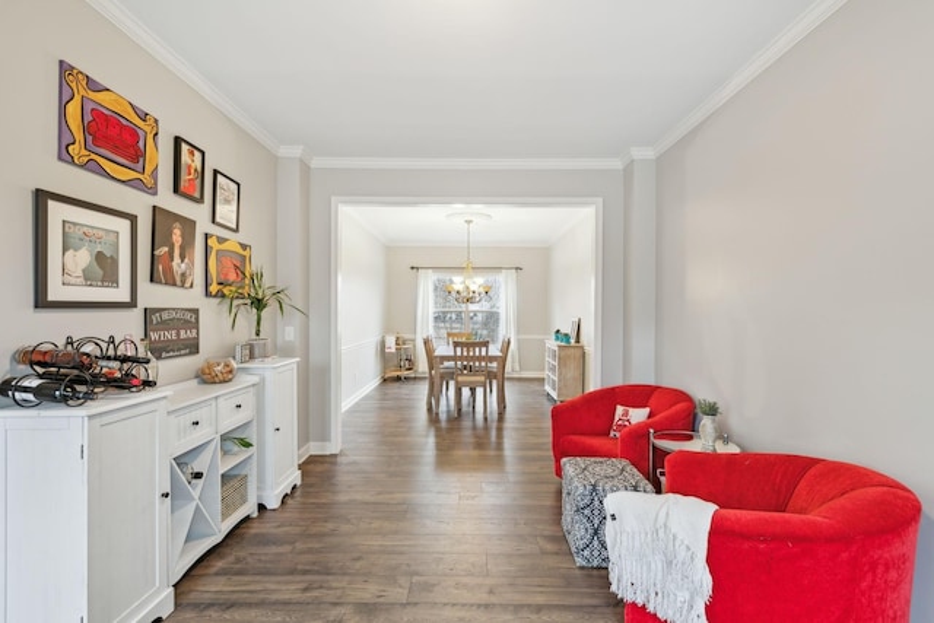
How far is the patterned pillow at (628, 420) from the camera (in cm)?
317.0
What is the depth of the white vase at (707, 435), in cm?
235.7
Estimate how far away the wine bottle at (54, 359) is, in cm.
156.1
